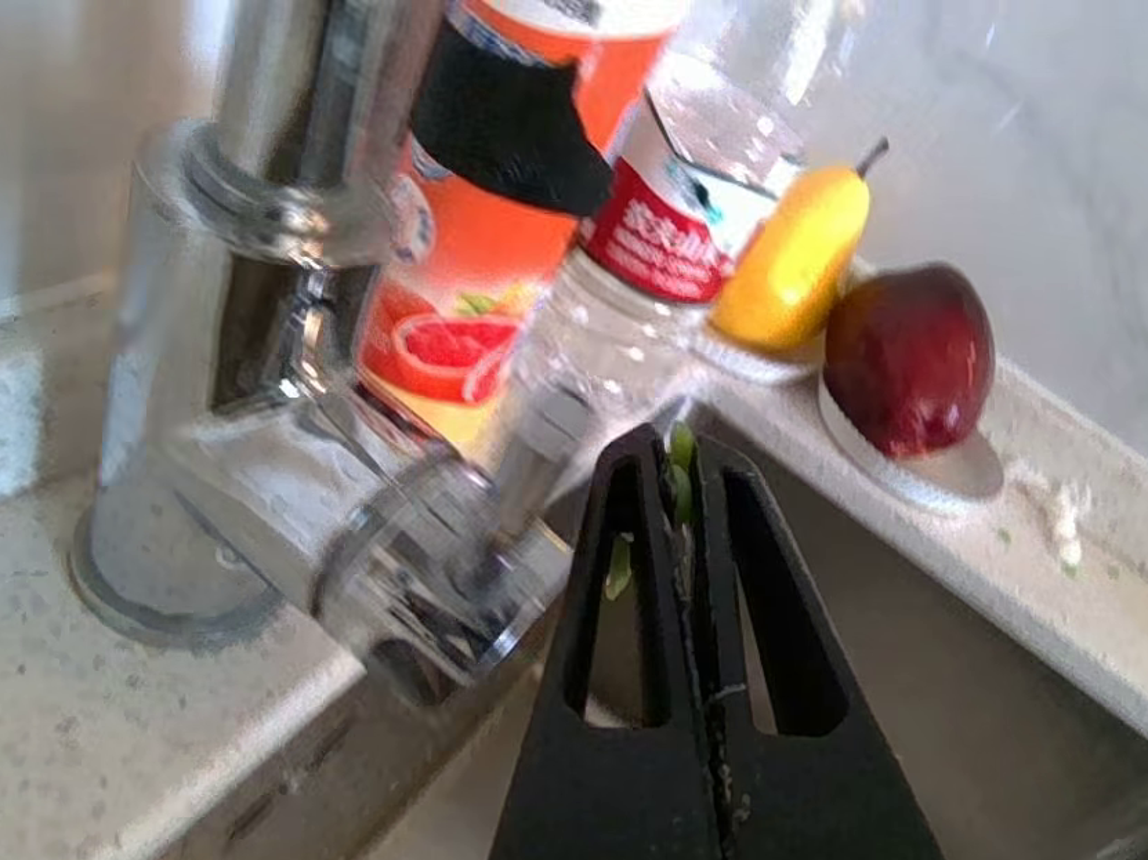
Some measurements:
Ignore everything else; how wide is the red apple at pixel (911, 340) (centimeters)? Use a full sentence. The estimated width of the red apple at pixel (911, 340) is 7.9 cm.
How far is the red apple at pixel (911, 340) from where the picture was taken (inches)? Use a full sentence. In camera coordinates, the red apple at pixel (911, 340) has a depth of 16.4 in.
